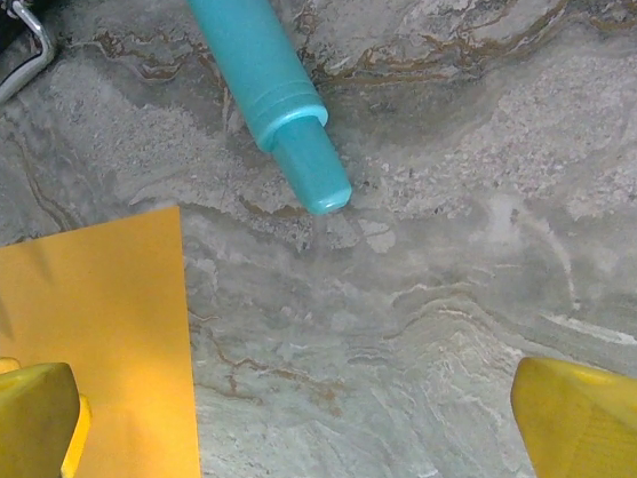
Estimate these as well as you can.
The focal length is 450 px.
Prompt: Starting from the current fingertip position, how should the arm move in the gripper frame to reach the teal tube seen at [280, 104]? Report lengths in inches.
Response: left 0.2 in; up 1.4 in; forward 4.1 in

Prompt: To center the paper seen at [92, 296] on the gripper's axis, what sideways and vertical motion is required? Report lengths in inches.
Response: left 4.9 in; down 3.6 in

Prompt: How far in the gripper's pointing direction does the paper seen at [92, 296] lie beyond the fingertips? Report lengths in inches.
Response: about 6.2 in

